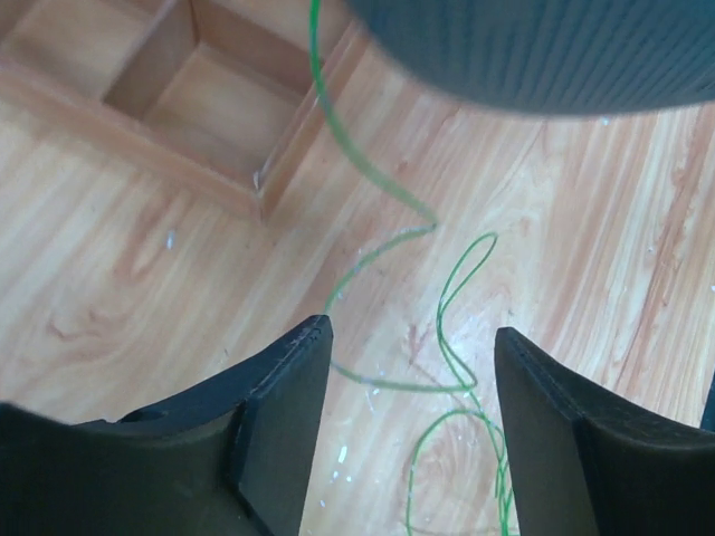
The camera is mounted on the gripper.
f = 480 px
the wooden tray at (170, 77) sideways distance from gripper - Left by 0.144 metres
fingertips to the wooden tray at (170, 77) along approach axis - 0.181 metres
